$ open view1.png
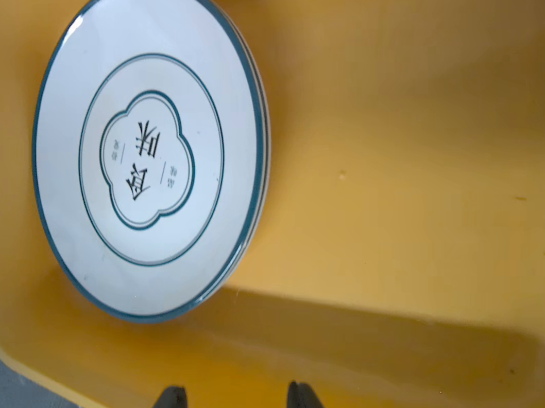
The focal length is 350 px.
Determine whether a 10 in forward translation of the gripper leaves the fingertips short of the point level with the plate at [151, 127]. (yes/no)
no
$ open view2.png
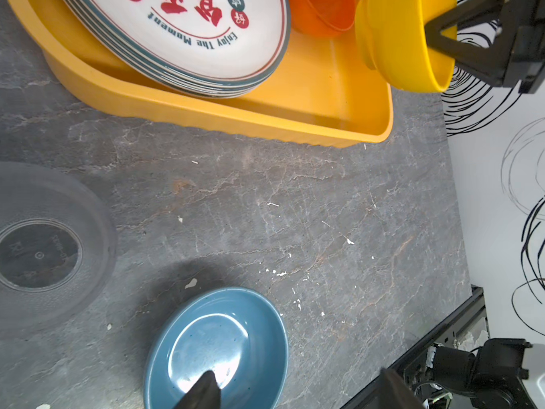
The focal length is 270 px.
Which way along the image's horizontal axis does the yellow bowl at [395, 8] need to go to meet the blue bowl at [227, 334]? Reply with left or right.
left
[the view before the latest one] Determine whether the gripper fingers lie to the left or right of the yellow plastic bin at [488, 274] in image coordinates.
left
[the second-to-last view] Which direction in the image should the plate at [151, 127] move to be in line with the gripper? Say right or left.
right
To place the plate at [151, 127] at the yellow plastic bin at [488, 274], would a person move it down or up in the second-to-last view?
down
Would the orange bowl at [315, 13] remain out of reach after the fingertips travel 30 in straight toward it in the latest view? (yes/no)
no
